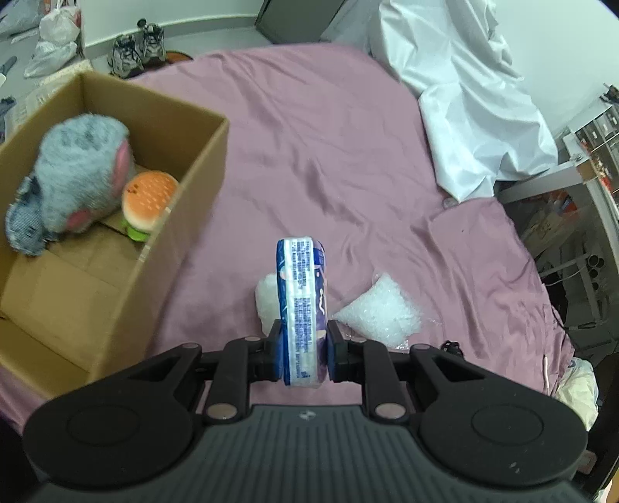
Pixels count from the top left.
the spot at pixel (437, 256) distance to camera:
32.7 centimeters
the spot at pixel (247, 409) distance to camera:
6.4 centimeters
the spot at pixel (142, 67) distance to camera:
74.7 centimeters
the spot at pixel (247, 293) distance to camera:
22.7 centimeters
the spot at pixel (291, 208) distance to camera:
27.3 centimeters
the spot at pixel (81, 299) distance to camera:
17.1 centimeters
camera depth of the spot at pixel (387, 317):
22.8 centimeters
